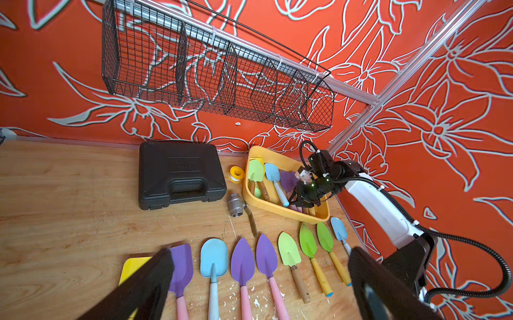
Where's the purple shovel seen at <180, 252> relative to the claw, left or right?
Left

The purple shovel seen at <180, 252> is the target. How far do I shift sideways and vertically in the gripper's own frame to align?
Left: 0.195 m and down: 0.316 m

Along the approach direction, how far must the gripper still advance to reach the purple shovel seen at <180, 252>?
0.233 m

